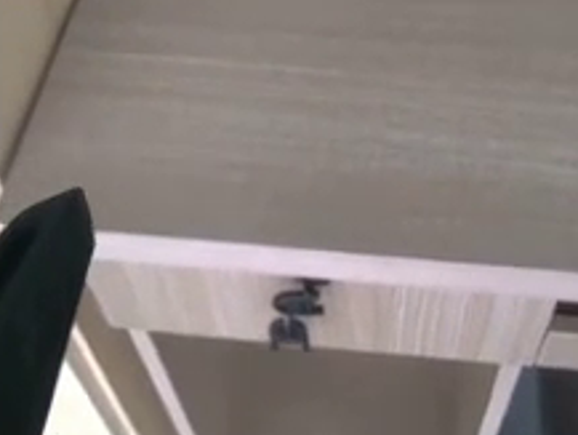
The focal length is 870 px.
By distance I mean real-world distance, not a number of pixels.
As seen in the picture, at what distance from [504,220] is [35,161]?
0.257 m

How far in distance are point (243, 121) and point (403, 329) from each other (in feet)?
0.528

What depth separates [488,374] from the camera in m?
0.684

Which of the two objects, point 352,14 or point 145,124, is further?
point 352,14

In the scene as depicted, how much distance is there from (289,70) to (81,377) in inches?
11.52

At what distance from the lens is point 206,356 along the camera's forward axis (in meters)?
0.842

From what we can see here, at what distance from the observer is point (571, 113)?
1.646 ft

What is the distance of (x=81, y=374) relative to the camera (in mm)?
663

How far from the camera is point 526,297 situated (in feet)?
1.618

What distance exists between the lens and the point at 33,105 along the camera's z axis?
1.714 ft

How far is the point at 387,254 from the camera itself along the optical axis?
0.451 m

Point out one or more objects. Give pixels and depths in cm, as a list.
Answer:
- drawer lock [289, 310]: 49.7 cm

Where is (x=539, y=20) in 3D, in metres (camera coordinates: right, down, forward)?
(0.155, -0.122, 0.546)

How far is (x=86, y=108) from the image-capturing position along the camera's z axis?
51.6cm

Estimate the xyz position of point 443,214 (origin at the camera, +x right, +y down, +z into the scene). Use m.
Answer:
(0.081, -0.001, 0.464)

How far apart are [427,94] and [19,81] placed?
23.2 centimetres
